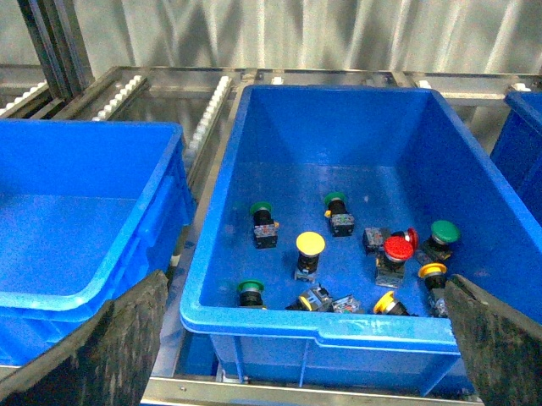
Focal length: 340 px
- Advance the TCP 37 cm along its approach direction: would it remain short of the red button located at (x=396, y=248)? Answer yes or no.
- No
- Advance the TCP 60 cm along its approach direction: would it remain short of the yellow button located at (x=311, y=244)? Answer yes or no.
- No
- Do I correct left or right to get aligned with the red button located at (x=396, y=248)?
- I'm going with right.
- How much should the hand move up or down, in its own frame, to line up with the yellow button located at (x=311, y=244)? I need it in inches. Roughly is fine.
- It's 8 in down in the gripper's frame.
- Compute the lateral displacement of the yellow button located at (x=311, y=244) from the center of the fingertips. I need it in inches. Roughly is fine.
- It comes to 2 in to the right.
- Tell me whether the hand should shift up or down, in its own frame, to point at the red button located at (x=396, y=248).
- Shift down.
